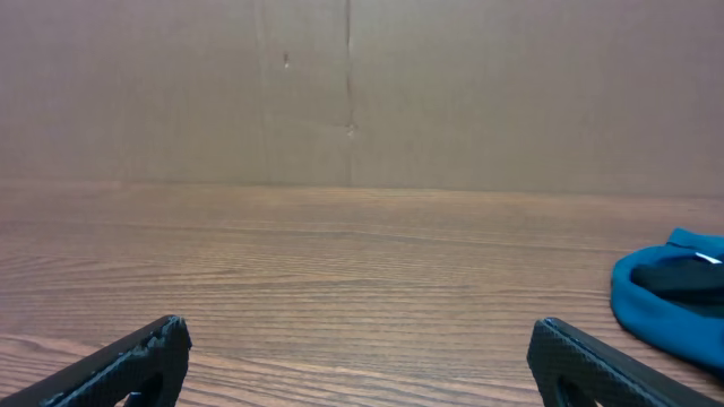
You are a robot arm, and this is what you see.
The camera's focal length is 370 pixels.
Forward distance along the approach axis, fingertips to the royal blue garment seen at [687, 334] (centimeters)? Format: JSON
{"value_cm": 16}
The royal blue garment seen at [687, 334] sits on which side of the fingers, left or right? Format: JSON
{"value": "right"}
